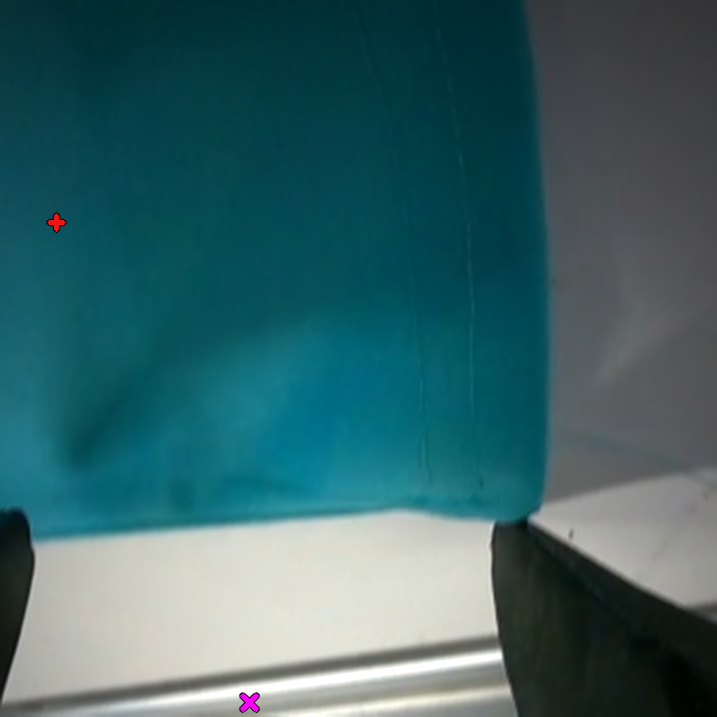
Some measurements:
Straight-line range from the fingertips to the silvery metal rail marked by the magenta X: 9.7 centimetres.
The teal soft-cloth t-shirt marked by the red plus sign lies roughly 6.3 centimetres from the fingertips.
